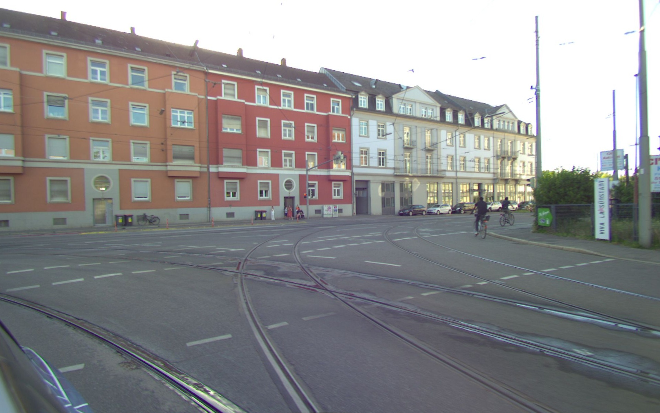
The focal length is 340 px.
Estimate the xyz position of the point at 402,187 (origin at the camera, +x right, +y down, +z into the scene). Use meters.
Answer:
(11.07, -2.45, 48.85)

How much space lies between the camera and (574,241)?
10.9 m

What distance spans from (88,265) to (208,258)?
115 inches

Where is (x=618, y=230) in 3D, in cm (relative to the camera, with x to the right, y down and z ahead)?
(955, 80, 1117)

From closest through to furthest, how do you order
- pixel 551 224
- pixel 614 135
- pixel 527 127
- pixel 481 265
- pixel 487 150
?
pixel 481 265
pixel 551 224
pixel 614 135
pixel 487 150
pixel 527 127

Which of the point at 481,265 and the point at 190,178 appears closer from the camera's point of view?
the point at 481,265

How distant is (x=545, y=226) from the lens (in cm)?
1499

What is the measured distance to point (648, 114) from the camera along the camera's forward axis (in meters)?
9.92

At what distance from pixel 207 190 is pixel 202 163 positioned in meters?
2.62

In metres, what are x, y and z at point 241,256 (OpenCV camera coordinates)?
(-2.38, 1.42, 9.85)

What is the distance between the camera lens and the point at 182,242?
14.2 metres

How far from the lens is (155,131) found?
3216 cm

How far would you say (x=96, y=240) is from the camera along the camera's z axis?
653 inches

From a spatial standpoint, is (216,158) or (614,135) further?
(216,158)

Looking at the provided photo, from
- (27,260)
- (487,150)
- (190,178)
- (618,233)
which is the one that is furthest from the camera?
(487,150)

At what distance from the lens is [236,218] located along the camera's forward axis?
36.0 metres

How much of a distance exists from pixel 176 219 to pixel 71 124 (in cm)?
1139

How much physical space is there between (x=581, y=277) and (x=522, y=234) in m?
8.14

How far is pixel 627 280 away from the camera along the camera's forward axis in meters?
5.87

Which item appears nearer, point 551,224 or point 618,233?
point 618,233

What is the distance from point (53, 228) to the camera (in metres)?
28.2

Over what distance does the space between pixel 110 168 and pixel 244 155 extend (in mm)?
12110

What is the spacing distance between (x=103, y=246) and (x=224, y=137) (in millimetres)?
22625
